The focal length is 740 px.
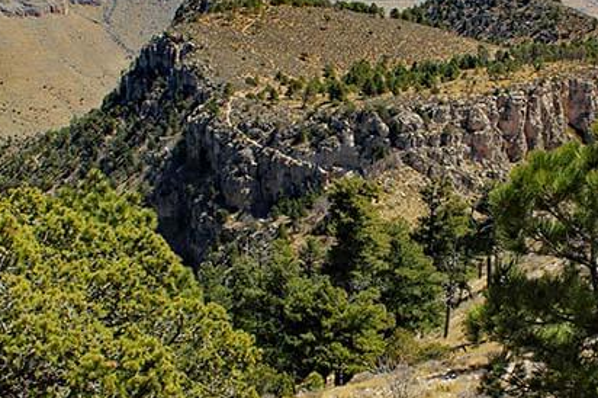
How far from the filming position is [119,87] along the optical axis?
75.5 m

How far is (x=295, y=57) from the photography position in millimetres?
57439

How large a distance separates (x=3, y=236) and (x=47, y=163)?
5923 centimetres

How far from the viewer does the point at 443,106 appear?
1733 inches

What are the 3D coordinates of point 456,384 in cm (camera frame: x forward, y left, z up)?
(1886, -407, -477)

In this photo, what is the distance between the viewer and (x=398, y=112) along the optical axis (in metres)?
43.4

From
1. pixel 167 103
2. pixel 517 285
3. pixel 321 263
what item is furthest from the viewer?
pixel 167 103

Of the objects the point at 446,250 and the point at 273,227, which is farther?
the point at 273,227

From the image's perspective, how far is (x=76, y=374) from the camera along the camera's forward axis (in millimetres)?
8344

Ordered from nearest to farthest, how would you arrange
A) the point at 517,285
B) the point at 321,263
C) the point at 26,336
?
the point at 26,336, the point at 517,285, the point at 321,263

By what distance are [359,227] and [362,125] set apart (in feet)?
37.9

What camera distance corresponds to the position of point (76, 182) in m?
57.4

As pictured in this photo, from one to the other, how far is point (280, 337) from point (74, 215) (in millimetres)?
17252

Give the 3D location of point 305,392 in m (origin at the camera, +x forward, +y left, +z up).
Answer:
(22.60, -0.26, -5.80)

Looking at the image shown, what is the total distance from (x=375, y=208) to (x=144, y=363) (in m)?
30.9

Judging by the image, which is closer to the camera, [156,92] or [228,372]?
[228,372]

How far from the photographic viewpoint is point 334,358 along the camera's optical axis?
26331 mm

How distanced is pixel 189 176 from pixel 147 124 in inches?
520

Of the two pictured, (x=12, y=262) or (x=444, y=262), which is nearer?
(x=12, y=262)

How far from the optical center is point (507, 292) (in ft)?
34.1

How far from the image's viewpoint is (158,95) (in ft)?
206

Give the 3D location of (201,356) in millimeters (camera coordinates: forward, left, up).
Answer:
(11090, 1372, -2267)

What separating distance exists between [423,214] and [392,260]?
884cm
